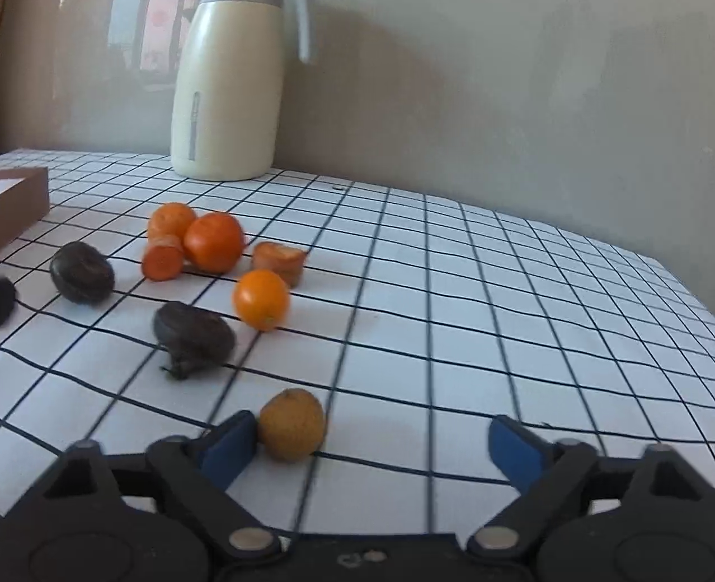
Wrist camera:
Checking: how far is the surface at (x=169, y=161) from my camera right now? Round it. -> 53 centimeters
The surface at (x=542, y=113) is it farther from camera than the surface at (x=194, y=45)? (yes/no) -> yes
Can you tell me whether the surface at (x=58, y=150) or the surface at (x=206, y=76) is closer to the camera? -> the surface at (x=206, y=76)
